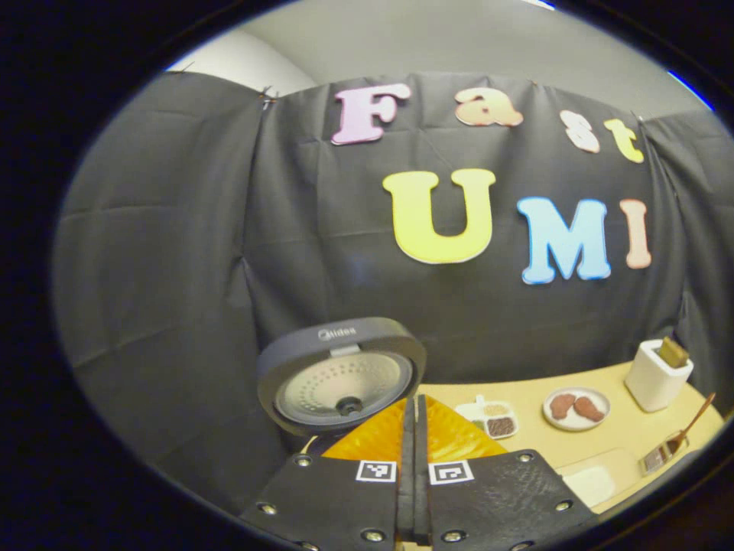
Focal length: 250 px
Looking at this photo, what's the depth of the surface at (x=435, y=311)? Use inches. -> Approximately 27.6 inches.
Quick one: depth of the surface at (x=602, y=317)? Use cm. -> Approximately 55.0 centimetres.
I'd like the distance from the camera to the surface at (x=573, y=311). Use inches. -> Approximately 23.1 inches.
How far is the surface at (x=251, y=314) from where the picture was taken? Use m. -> Approximately 0.801 metres.
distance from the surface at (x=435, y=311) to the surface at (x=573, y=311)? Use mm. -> Approximately 482 millimetres.
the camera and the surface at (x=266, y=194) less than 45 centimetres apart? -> Nope.
